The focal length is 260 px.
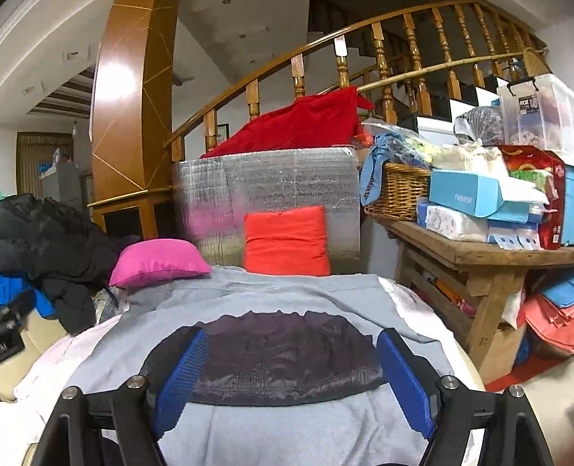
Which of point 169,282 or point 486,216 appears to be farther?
point 169,282

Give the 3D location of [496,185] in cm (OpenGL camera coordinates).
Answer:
(53.0, 13.9, -48.1)

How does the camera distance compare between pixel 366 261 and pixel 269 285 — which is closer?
pixel 269 285

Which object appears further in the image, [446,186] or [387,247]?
[387,247]

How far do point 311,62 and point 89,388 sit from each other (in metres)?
4.700

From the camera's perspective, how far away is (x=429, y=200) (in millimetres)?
793

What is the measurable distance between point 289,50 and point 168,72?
285.2cm

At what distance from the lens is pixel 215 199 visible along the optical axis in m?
1.326

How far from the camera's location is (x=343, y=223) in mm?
1305

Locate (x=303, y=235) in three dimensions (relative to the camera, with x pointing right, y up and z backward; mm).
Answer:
(77, -12, -1212)

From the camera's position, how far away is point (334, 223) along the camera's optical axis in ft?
4.303

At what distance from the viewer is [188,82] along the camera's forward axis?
11.990ft

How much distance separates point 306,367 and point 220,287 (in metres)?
0.565

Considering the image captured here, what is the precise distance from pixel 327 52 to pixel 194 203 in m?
3.783

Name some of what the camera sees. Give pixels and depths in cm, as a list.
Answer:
- folded dark quilted garment [285, 360]: 45.9 cm
- table [485, 256]: 50.1 cm
- grey sheet [285, 435]: 33.7 cm

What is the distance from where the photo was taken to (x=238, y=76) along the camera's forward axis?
382.2cm

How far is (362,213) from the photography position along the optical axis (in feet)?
4.268

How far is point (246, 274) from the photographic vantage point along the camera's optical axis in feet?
3.346
